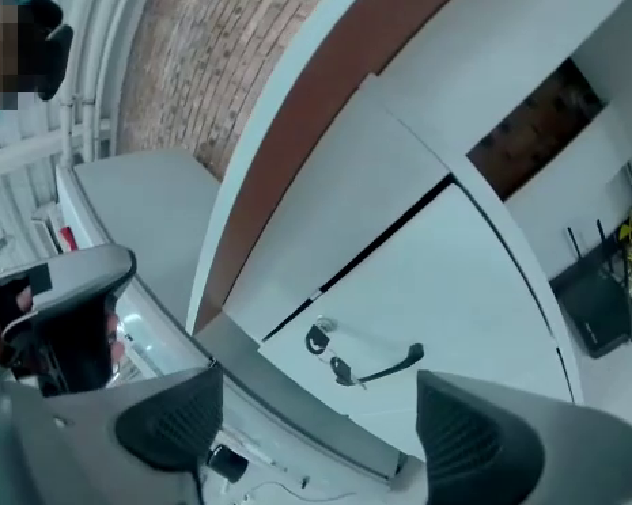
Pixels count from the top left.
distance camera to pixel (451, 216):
4.8 in
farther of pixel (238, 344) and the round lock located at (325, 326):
Pixel (238, 344)
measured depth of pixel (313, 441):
15.4 in
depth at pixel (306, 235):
7.1 in
